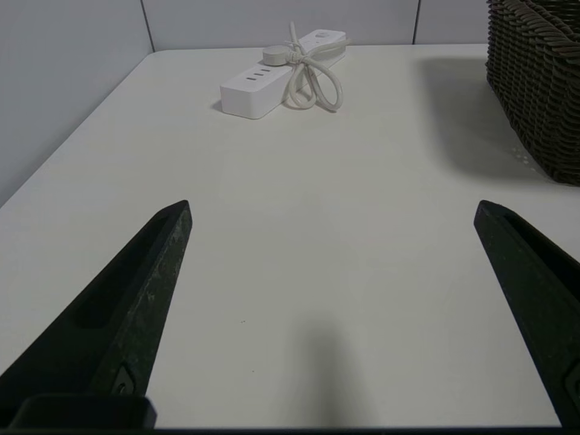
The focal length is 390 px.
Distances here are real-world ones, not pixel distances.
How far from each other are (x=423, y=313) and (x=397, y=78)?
36.2 cm

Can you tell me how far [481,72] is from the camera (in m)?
0.50

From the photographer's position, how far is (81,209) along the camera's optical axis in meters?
0.30

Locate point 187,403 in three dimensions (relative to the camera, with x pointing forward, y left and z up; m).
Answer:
(0.183, 0.048, -0.087)

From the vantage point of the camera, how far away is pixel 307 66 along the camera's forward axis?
452mm

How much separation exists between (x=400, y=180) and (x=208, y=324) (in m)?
0.19

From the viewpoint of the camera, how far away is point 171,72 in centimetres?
53.7

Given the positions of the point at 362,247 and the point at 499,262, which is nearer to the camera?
the point at 499,262

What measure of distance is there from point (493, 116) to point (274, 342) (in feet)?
1.10

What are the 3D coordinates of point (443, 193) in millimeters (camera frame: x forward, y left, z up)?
(301, -120, 19)

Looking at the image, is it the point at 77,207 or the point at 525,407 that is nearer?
the point at 525,407

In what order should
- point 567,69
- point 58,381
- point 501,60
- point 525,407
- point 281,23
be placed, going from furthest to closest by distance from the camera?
point 281,23
point 501,60
point 567,69
point 525,407
point 58,381

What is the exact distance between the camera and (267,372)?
19.4 centimetres

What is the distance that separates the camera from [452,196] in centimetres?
29.7

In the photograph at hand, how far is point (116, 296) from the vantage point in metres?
0.08

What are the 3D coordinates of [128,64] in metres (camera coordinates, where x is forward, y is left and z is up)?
(0.543, 0.225, 0.213)

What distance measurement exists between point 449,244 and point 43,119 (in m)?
0.38

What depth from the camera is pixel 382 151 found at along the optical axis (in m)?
0.35

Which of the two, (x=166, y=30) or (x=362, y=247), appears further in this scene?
(x=166, y=30)

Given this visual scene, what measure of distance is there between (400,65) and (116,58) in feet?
1.24

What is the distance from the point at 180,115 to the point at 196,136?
5.7cm

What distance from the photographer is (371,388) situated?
184 millimetres

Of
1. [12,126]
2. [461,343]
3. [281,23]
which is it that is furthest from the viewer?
[281,23]
